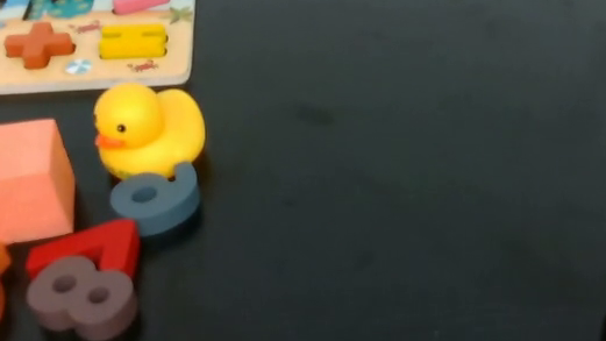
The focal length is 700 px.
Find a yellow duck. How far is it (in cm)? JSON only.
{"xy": [151, 130], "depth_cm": 31.0}
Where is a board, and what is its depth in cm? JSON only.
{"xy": [99, 5], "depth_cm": 44.5}
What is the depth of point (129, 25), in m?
0.413
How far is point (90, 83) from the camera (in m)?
0.385
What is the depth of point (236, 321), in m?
0.266
